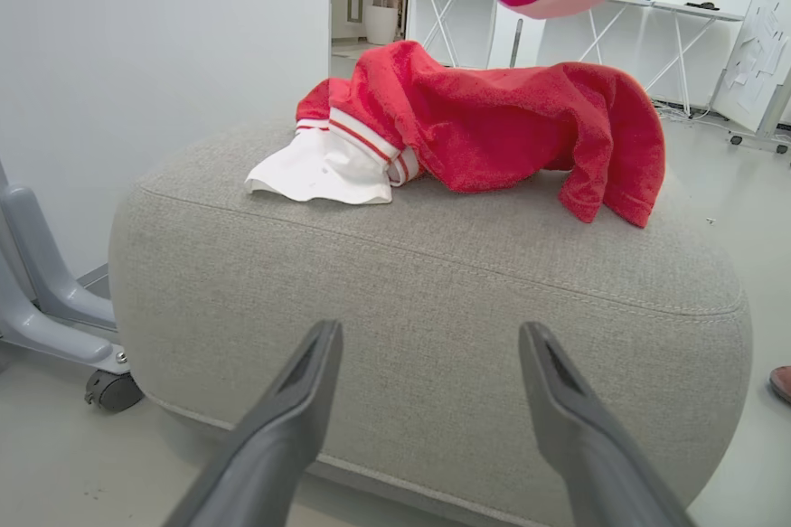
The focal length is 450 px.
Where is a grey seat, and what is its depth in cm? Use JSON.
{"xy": [425, 272], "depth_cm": 30.9}
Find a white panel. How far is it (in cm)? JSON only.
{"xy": [316, 171], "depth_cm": 33.9}
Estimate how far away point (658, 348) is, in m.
0.289
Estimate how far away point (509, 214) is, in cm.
33.1
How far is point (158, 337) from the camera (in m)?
0.386
